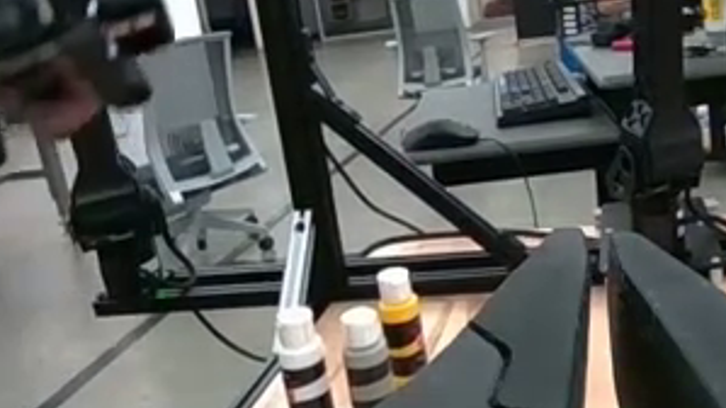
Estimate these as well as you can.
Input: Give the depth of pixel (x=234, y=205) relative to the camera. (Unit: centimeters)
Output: Looks like 376.8cm.
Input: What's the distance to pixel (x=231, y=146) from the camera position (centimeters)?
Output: The camera is 370.0cm from pixel (x=231, y=146).
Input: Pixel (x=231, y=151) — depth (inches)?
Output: Roughly 145.8in.
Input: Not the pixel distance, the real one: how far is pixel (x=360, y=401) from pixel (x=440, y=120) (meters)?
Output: 0.780m
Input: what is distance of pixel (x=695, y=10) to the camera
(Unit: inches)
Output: The depth is 56.2in.
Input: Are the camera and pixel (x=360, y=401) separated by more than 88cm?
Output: No
